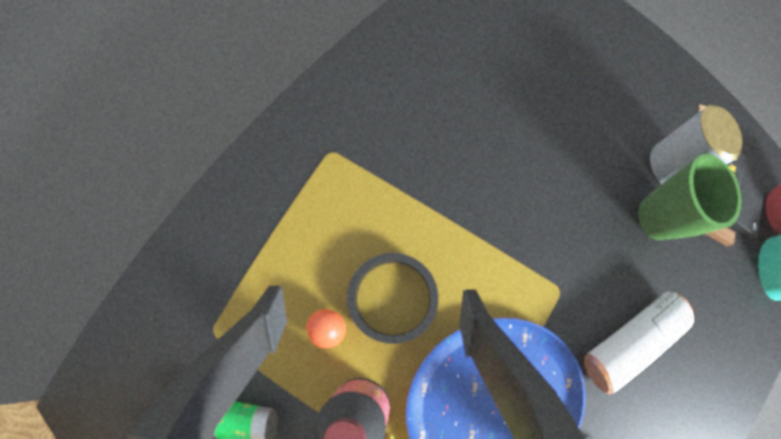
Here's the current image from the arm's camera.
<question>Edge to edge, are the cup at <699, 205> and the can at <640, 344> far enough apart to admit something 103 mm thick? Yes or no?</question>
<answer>No.</answer>
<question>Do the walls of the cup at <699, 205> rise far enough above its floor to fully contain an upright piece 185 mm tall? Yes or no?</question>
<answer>No.</answer>
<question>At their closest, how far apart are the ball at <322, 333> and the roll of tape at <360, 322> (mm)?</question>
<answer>9 mm.</answer>
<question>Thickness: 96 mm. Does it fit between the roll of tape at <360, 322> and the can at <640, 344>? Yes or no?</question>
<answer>Yes.</answer>
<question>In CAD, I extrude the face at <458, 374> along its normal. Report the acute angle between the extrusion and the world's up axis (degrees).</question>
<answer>0 deg.</answer>
